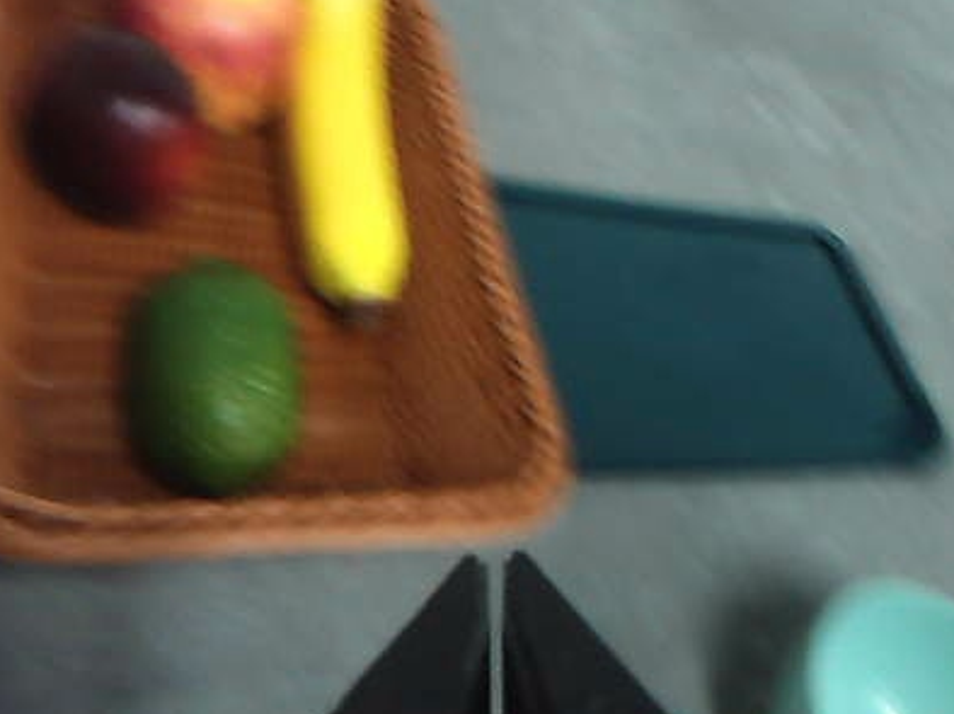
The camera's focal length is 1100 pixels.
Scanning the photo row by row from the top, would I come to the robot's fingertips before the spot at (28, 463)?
No

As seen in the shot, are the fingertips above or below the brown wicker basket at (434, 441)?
Below

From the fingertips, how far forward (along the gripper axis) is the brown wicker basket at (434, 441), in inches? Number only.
10.0

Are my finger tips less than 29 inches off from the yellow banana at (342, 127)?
Yes

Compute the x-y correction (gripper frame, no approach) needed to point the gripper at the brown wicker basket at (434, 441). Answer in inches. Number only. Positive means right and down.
-0.9, 4.3

